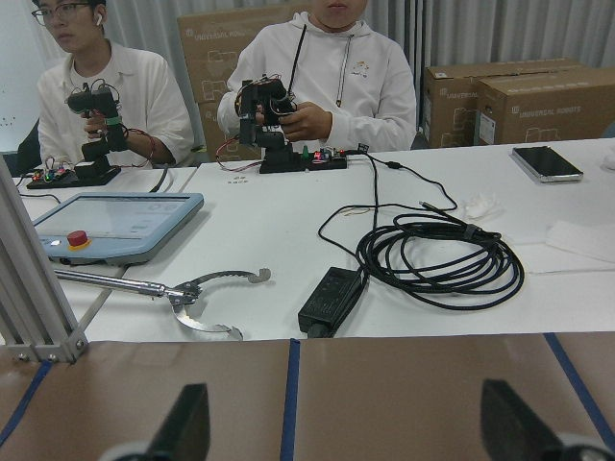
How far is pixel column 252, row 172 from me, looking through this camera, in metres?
1.020 m.
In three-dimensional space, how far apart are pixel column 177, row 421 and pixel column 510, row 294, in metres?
0.549 m.
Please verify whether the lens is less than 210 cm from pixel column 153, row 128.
Yes.
